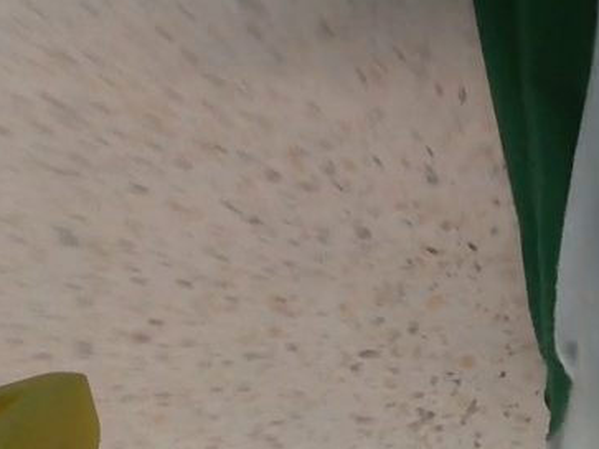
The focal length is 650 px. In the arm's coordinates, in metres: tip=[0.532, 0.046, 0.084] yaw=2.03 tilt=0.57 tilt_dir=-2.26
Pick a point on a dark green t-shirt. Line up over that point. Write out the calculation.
Dark green t-shirt: pixel (532, 10)
Going straight down, the gripper lands at: (447, 319)
Error right in the image ≈ 0.022 m
Error up in the image ≈ 0.070 m
Image right, in the arm's axes = (cos(yaw), sin(yaw)) = (cos(2.03), sin(2.03)) = (-0.443, 0.896)
Image up, in the arm's axes = (-sin(yaw), cos(yaw)) = (-0.896, -0.443)
Move = error right × image right + error up × image up = 0.022 × (-0.443, 0.896) + 0.070 × (-0.896, -0.443) = (-0.072, -0.011) m
New position = tip + move = (0.532, 0.046) + (-0.072, -0.011) = (0.460, 0.035) m
Length of the move = √((-0.072)² + (-0.011)²) = 0.073 m
Lined up already (within 0.02 m)? 0.073 ≥ 0.02, so no
